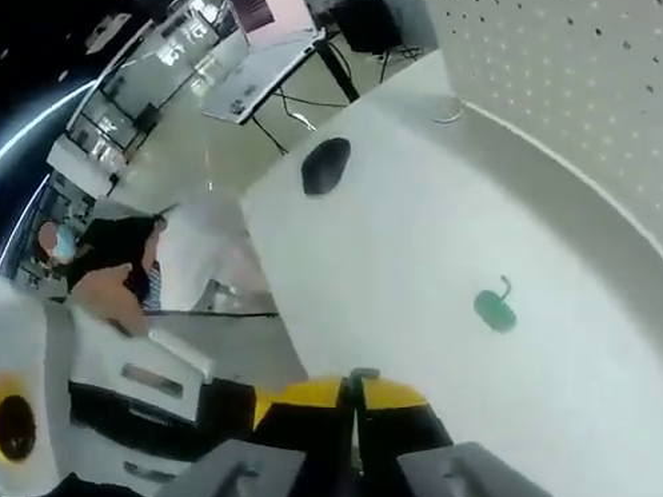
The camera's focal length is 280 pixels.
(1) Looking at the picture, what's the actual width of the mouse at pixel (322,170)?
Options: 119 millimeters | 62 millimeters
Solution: 62 millimeters
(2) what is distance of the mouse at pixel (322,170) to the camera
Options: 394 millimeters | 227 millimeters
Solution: 394 millimeters
